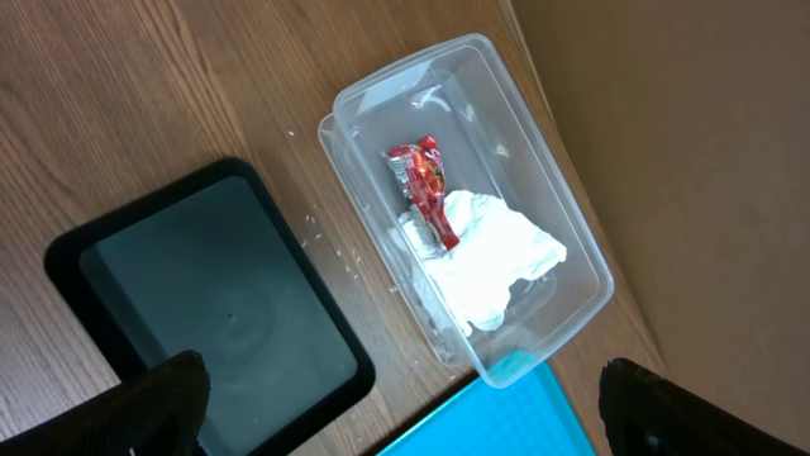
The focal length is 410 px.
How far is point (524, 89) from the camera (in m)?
0.56
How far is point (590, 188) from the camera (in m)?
0.58
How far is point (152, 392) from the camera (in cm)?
7.5
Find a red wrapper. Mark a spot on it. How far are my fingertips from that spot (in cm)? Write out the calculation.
Where the fingertips would meet: at (403, 374), depth: about 9.5 cm
Red wrapper: at (414, 158), depth: about 47.1 cm
Ahead = object depth - fingertip depth = 47.1 - 9.5 = 37.6 cm
Right of the fingertips: about 0.9 cm
Down from the fingertips: about -11.3 cm
Total distance = sqrt(ahead^2 + right^2 + down^2) = sqrt(37.6^2 + 0.9^2 + (-11.3)^2) = 39.3 cm
